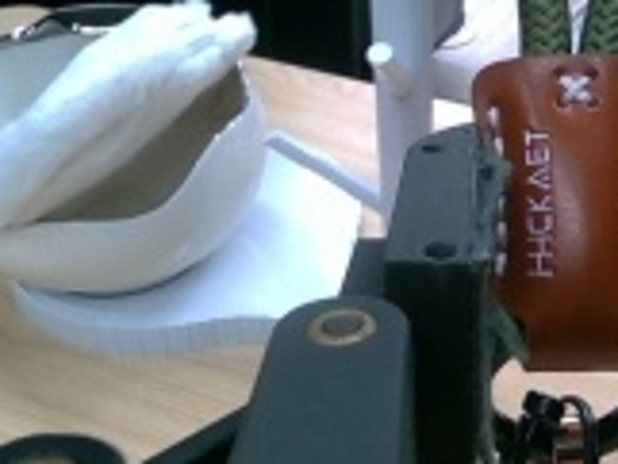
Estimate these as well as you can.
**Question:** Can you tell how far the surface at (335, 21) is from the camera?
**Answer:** Around 160.3 centimeters.

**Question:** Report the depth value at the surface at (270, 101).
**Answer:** It's about 57.6 centimeters away.

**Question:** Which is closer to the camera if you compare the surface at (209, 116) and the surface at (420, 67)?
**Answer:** The surface at (420, 67) is nearer.

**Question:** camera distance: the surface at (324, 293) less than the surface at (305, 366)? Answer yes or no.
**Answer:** no

